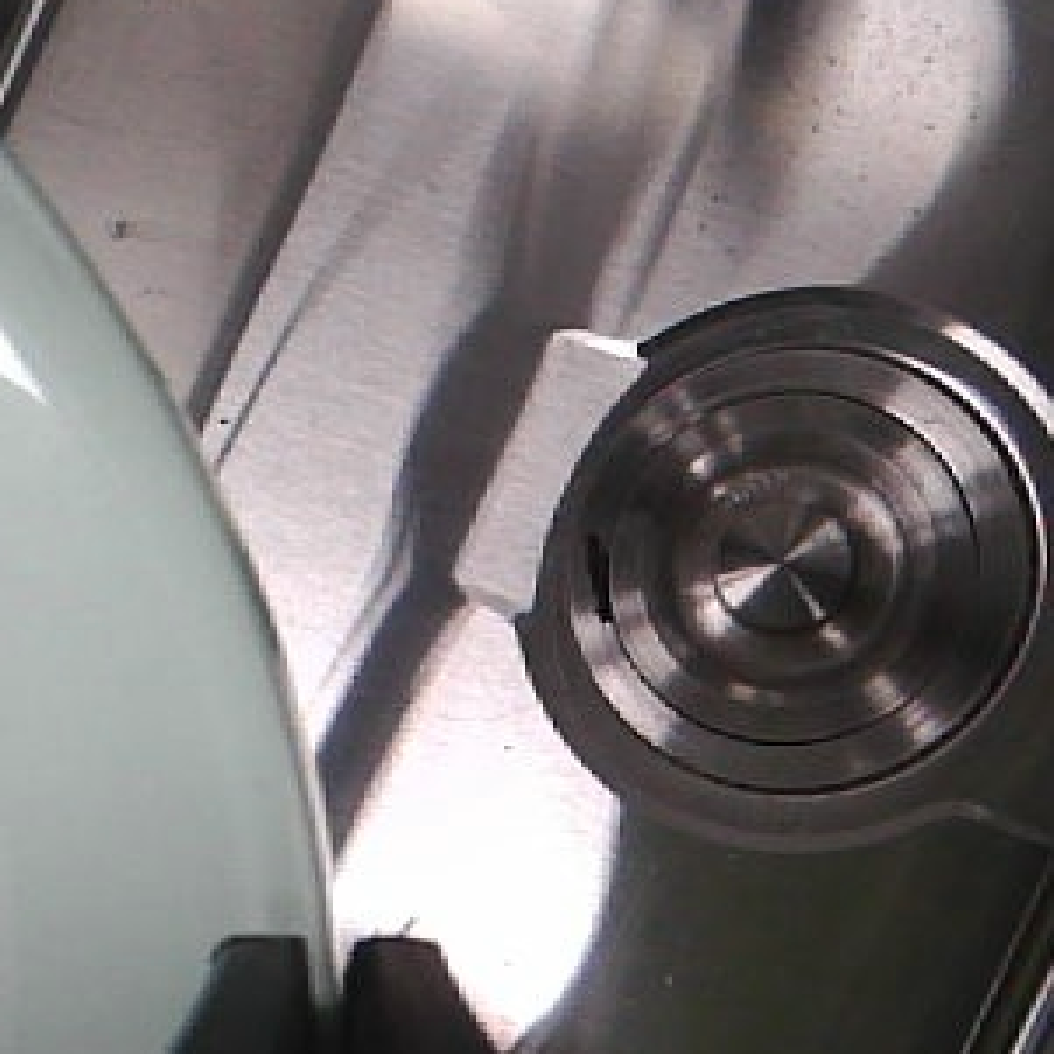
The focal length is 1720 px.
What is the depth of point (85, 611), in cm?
13.3
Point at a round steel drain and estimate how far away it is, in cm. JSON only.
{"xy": [793, 579], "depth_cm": 41.3}
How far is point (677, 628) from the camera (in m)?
0.426
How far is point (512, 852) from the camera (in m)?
0.423
